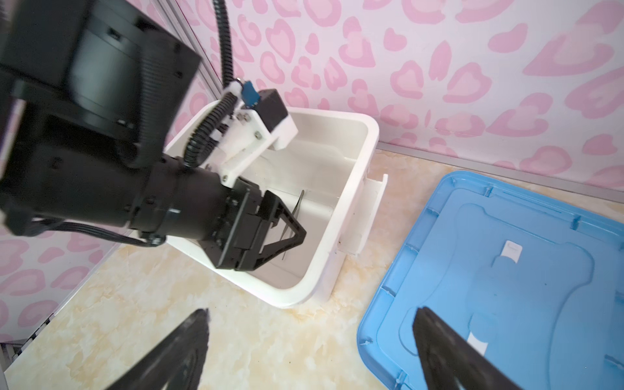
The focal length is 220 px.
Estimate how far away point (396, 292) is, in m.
0.318
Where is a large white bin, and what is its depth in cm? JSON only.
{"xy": [321, 164], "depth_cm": 38.4}
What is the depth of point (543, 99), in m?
0.305
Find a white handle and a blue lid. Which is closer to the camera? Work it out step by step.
White handle: at (354, 237), depth ≈ 22.3 cm
Blue lid: at (510, 260), depth ≈ 30.2 cm
Compare the depths: 22.3 < 30.2
Closer: white handle
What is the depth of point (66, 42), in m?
0.094
